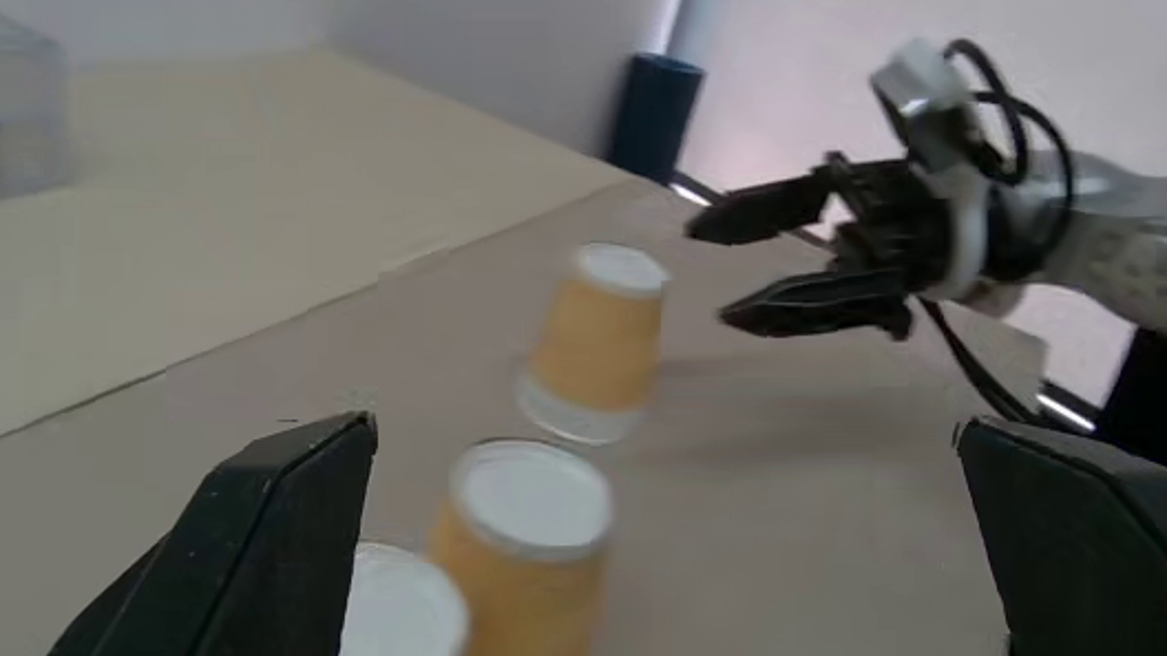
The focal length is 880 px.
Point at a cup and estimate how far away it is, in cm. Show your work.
Location: (586, 376)
Edges: (547, 320), (654, 367)
Size in pixels = √((654 − 547)² + (367 − 320)²) = 117 px
True size ≈ 5.9 cm
Depth = focal length × true size ÷ size in pixels = 880 × 5.9 ÷ 117 = 44.4 cm
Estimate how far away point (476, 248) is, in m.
0.607
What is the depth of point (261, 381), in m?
0.422
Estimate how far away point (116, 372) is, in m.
0.403
